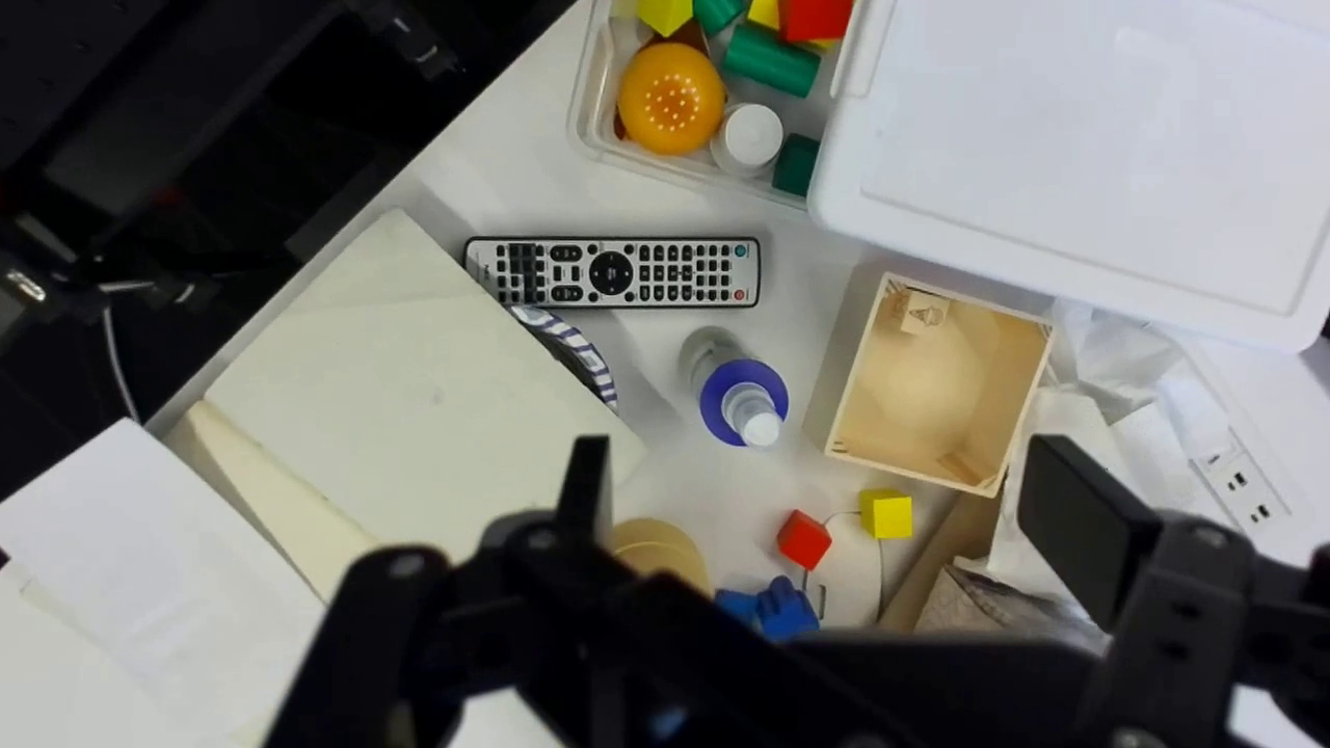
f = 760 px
(1) If the wooden box at pixel (x=935, y=359) were pushed directly toward the centre of the photo, which way would it move in the image, left or right?
Solution: left
(2) In which direction, left or right, would the wooden box at pixel (x=935, y=359) travel across the frame if it were brought toward the middle?
Solution: left
